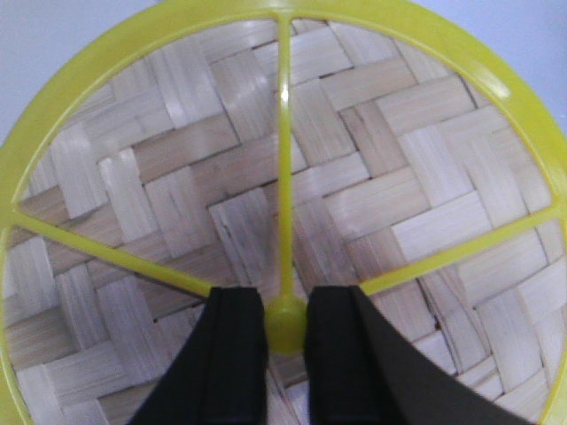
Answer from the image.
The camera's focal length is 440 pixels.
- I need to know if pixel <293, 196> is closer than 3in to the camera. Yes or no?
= No
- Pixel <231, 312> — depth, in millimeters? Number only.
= 100
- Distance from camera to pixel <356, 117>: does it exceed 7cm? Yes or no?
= Yes
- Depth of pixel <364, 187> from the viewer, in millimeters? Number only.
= 142
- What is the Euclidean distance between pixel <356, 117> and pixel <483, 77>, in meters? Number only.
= 0.051
